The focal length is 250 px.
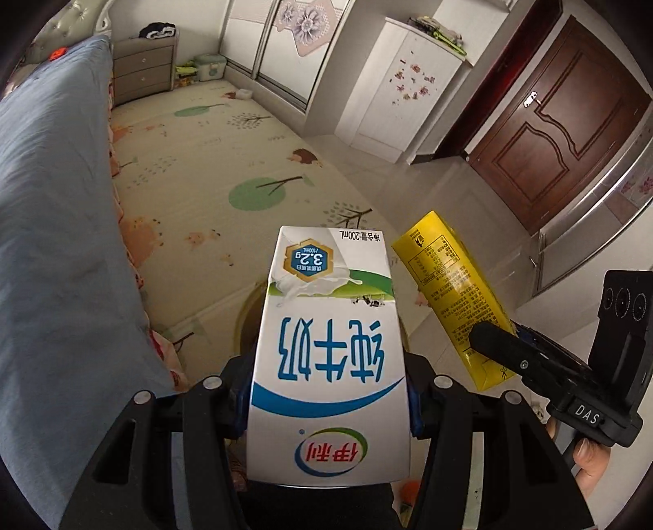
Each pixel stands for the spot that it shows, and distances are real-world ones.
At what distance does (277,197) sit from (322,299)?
2.635 feet

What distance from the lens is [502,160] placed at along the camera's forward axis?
62.69 inches

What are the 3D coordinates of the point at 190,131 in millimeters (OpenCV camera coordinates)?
(-615, -636, 875)

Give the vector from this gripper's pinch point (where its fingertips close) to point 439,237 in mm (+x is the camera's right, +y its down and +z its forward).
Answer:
(69, -56, 13)

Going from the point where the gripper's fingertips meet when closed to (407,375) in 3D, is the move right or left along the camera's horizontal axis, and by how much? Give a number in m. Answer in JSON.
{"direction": "right", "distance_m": 0.028}

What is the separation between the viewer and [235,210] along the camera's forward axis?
0.74 metres

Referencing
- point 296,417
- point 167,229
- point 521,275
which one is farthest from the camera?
point 521,275

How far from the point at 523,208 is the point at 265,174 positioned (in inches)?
82.49

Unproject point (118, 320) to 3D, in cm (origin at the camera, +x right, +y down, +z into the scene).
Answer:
(-21.5, 4.9, 18.9)

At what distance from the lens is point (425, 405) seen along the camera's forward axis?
67mm

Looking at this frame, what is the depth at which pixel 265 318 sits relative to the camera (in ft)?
0.28

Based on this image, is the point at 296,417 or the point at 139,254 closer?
the point at 296,417

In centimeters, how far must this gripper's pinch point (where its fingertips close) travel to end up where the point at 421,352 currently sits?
69.9

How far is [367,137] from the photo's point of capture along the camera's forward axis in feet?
3.78

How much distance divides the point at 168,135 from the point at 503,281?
5.927 ft

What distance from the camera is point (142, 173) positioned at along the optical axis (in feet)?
2.25

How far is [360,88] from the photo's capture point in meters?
0.97

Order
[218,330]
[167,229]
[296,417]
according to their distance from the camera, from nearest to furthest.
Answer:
[296,417] < [218,330] < [167,229]

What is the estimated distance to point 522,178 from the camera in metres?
1.54

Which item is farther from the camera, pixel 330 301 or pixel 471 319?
pixel 471 319

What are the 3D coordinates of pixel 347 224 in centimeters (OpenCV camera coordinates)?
(6.8, -17.3, 87.9)

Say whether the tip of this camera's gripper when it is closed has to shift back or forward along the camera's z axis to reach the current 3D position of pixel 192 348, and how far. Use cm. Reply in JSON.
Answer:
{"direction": "forward", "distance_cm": 37.8}

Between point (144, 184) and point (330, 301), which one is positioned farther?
point (144, 184)

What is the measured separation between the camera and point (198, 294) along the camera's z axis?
578mm

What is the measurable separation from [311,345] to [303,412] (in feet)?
0.07

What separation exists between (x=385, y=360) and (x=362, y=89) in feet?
4.21

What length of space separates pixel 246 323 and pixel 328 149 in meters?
1.04
